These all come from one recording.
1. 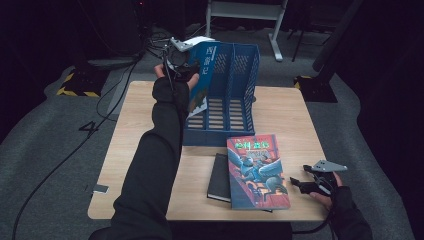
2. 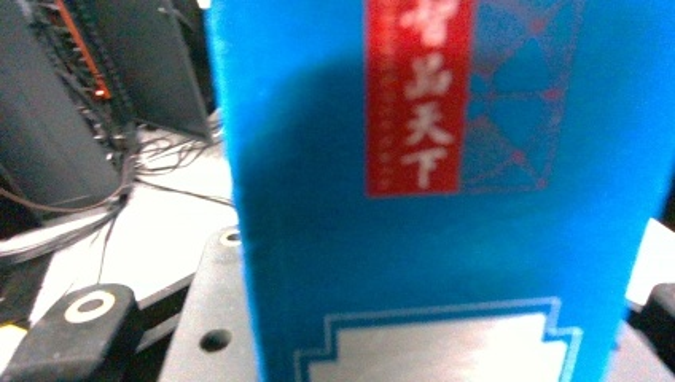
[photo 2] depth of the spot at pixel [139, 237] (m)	1.3
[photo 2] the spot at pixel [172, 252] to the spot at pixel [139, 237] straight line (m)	0.2
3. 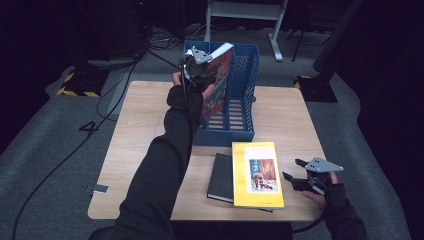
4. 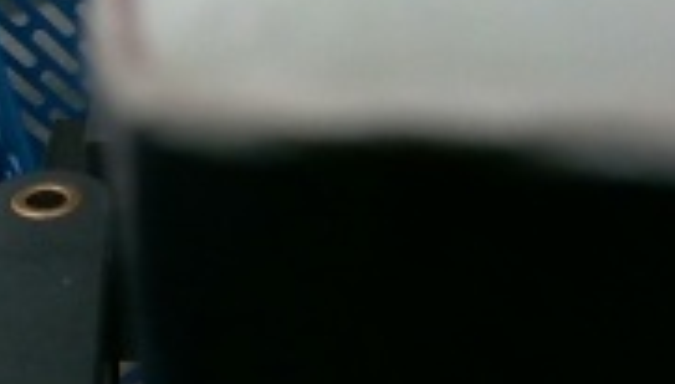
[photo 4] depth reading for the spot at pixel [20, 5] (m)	0.3
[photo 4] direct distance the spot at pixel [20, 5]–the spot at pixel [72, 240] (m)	0.2
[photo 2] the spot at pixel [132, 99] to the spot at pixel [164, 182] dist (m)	0.5
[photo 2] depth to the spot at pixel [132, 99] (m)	1.7
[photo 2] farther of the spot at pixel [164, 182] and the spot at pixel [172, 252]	spot at pixel [164, 182]
